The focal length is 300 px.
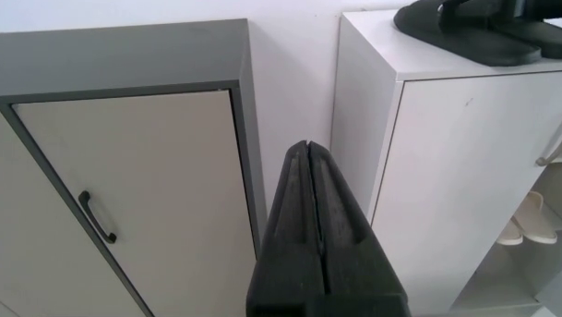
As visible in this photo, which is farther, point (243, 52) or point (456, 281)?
point (456, 281)

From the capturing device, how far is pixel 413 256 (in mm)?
496

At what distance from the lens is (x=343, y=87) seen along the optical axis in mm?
504

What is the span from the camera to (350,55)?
1.481ft

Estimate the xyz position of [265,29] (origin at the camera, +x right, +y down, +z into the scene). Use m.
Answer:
(-0.025, -0.206, 0.484)

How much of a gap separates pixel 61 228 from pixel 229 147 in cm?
27.6

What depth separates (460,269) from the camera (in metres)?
0.540

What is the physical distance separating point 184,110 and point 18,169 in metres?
0.216

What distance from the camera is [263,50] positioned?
0.505 m

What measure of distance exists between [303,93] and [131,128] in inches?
12.64

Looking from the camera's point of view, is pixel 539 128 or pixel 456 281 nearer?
pixel 539 128

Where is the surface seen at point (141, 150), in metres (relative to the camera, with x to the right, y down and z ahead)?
(-0.159, -0.009, 0.344)

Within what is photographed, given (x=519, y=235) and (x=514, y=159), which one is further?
(x=519, y=235)

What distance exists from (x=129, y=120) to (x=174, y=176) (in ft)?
0.280

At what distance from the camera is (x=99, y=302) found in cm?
52.7

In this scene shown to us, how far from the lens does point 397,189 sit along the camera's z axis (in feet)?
1.323

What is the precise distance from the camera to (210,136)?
1.111 feet

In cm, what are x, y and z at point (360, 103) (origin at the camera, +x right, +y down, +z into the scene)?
(11.2, -7.6, 42.5)

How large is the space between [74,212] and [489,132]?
0.535 metres

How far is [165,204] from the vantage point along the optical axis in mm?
395

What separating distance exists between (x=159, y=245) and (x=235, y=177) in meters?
0.172
